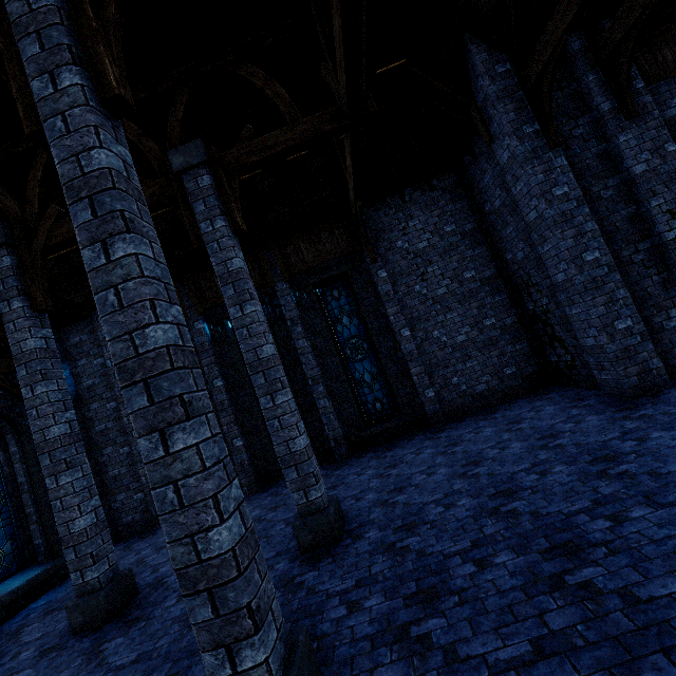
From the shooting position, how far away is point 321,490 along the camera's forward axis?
554 cm

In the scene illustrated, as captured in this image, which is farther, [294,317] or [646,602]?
[294,317]

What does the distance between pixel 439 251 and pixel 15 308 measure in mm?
10161

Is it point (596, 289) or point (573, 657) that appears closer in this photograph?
point (573, 657)

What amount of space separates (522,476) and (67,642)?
7649mm

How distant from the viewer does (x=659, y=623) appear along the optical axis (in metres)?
2.43

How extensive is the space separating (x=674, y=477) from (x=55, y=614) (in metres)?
10.6

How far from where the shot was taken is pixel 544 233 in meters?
7.29

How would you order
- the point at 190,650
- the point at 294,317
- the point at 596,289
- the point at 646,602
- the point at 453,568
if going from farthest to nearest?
the point at 294,317, the point at 596,289, the point at 190,650, the point at 453,568, the point at 646,602

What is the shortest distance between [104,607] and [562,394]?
34.2 ft

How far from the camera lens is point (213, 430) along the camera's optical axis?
2.90 meters

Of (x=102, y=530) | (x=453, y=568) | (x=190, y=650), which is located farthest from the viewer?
(x=102, y=530)

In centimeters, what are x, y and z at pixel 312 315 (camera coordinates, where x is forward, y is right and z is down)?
(1078, -83, -72)

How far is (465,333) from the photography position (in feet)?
33.3

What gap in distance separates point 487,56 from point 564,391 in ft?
26.5

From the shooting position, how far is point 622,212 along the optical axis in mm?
7137

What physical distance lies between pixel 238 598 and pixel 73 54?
4729mm

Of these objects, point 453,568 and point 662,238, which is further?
point 662,238

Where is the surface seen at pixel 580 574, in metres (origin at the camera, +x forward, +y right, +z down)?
(3.09, 2.22, 2.16)

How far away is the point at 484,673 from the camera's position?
2541 millimetres

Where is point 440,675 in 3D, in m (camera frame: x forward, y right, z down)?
(2.65, 0.81, 2.64)

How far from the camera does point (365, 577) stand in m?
4.21

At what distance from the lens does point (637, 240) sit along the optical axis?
23.2 feet
